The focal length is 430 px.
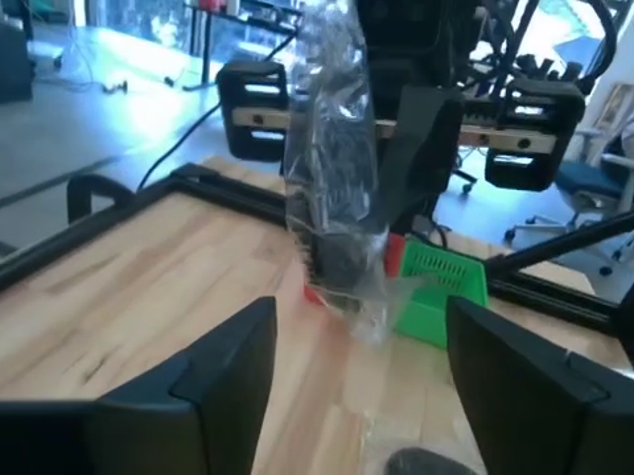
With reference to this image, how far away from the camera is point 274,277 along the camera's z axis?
1.868 feet

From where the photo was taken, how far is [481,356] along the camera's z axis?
8.5 centimetres

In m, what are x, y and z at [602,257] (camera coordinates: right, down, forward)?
(1.938, 0.139, 2.819)

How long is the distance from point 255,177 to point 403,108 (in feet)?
2.088

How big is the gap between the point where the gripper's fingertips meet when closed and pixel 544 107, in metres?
0.166

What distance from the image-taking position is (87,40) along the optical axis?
492.1 cm

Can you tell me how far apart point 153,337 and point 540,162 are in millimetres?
384

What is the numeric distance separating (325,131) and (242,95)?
14.1 centimetres

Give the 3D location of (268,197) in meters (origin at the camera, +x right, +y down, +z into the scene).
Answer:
(-0.081, -0.068, 0.734)

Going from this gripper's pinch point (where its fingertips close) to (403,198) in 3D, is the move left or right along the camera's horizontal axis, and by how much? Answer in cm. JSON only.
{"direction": "right", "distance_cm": 2.7}

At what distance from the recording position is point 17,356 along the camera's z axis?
0.386 m

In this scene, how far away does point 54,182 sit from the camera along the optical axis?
7.860ft

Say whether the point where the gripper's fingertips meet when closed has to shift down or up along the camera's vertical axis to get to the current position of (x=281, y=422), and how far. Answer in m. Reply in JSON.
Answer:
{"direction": "down", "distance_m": 0.146}

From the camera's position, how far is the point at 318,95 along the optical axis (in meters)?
0.118

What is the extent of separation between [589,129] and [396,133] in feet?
11.396

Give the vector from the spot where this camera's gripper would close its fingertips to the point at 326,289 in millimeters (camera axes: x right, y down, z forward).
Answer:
(-10, -4, 23)

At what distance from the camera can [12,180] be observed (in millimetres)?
2332

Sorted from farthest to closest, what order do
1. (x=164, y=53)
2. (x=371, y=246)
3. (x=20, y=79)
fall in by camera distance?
(x=164, y=53) > (x=20, y=79) > (x=371, y=246)

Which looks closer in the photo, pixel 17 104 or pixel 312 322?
pixel 312 322

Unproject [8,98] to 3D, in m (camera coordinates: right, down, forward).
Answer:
(-2.283, -1.033, 3.212)

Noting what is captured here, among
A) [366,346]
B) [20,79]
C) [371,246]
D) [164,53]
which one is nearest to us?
[371,246]

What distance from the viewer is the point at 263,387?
0.294 ft

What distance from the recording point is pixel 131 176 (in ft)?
8.700

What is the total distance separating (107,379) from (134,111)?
375.2 cm

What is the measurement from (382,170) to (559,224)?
3400 millimetres

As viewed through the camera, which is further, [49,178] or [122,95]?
[122,95]

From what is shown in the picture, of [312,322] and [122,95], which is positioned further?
[122,95]
